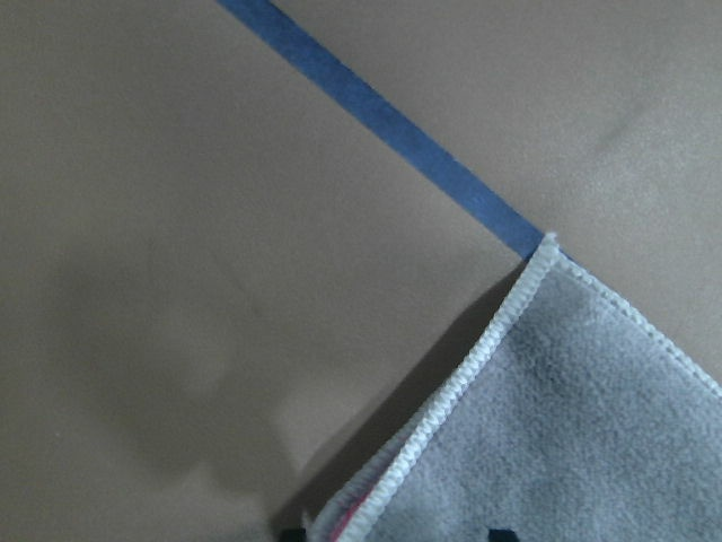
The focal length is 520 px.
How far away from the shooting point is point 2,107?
147 mm

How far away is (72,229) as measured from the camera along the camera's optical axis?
0.495 ft

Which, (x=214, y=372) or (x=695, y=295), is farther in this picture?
(x=695, y=295)

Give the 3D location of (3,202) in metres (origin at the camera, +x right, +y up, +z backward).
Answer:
(-0.101, 0.020, -0.148)

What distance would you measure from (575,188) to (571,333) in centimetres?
4.7

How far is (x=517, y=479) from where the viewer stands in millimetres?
169

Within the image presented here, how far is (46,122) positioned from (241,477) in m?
0.118

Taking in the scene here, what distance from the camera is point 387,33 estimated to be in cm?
16.1

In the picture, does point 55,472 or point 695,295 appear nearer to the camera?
point 55,472

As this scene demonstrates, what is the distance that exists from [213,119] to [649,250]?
0.146m

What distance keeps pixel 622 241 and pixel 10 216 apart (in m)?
0.188

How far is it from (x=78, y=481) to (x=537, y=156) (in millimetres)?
172

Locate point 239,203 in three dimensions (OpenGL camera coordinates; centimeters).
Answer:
(-3.6, 2.1, -15.7)

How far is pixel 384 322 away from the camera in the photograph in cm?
16.4

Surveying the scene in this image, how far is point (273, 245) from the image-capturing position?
15.9cm

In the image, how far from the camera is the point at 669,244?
17.6 cm

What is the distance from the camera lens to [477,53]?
16.5 cm

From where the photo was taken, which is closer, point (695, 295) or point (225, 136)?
point (225, 136)

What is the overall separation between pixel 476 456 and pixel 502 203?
0.081m

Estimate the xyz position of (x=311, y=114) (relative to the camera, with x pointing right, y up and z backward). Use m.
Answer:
(-0.015, 0.048, -0.159)

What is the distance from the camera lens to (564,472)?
0.561 feet
